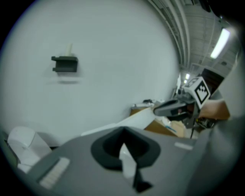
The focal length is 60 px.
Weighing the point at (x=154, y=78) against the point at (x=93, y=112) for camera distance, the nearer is the point at (x=93, y=112).
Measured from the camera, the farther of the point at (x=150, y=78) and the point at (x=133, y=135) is the point at (x=150, y=78).
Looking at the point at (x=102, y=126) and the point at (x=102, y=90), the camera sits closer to the point at (x=102, y=90).
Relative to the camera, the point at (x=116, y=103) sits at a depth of 70.3 centimetres.
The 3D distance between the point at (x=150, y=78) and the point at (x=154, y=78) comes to 15.5 centimetres.
